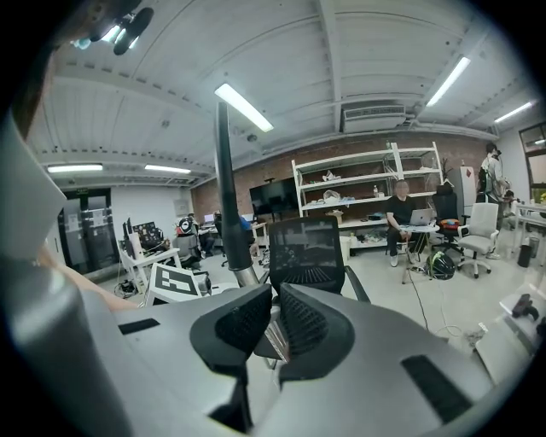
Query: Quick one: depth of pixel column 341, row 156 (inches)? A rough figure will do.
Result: 87in.
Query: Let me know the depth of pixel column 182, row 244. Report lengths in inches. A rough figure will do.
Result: 83in.
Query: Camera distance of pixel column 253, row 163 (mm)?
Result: 3729mm.
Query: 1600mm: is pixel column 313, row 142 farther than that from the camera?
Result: Yes.
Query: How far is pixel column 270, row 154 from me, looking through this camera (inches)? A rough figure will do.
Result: 133in.
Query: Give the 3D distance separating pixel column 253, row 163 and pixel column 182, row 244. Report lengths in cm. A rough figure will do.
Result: 295cm.
